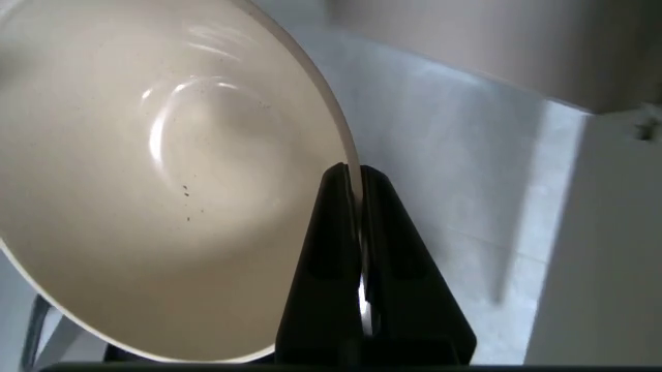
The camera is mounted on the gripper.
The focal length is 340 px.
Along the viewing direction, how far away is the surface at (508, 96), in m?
It's about 0.571 meters away.
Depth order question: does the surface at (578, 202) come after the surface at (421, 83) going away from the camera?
no
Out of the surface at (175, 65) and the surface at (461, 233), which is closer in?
The surface at (175, 65) sits closer.
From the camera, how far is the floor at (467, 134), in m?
Approximately 0.587 meters.
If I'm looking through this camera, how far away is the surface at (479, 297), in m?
The depth is 0.636 meters.
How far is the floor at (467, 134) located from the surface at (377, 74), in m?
Best guess: 0.187 meters.
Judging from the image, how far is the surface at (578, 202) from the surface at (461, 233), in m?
Around 0.196 meters, point to point.
